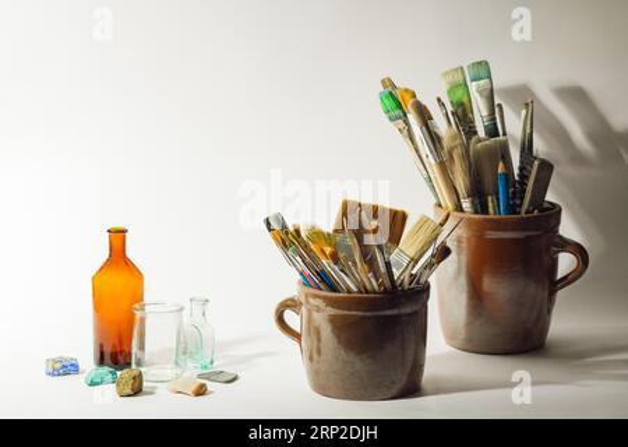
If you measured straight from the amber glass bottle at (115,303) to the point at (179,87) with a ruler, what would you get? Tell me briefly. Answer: Roughly 0.31 m.
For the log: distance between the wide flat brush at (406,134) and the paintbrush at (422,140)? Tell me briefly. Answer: 0.03 m or so.
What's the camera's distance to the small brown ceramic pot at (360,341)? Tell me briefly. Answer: 1.67 m, roughly.
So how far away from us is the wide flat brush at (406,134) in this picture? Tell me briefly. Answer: Approximately 1.82 m.
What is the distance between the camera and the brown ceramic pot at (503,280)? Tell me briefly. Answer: Approximately 1.81 m.
